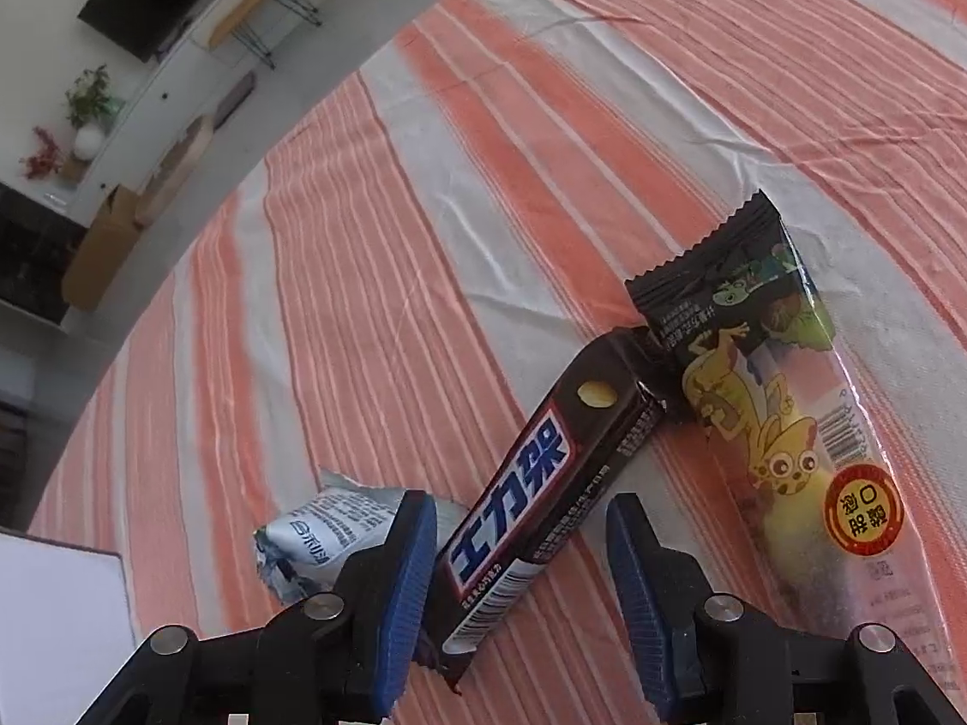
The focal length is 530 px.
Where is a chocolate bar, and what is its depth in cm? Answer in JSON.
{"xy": [546, 489], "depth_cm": 11.7}
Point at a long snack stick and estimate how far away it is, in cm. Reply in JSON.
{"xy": [786, 455], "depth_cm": 9.7}
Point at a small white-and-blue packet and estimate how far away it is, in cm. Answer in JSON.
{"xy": [327, 532], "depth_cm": 12.4}
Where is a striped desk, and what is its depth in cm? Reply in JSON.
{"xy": [906, 129], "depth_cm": 11.0}
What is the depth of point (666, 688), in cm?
6.5
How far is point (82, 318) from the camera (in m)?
2.290
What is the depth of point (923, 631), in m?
0.074
